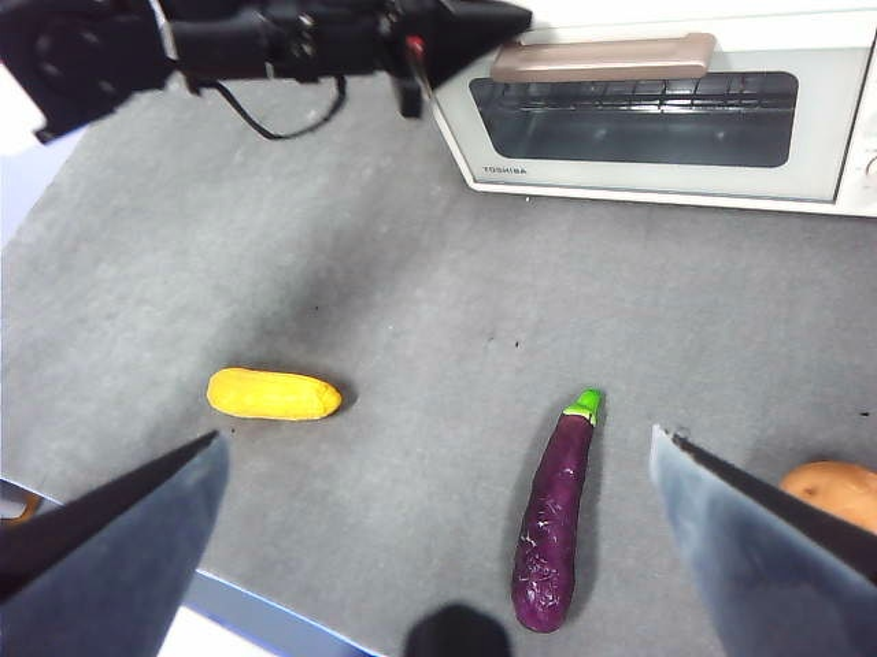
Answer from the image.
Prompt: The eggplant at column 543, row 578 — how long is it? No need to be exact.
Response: 153 millimeters

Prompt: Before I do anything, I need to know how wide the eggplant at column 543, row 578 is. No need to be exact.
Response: 33 millimeters

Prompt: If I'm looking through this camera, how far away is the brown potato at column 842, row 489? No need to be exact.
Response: 347 millimeters

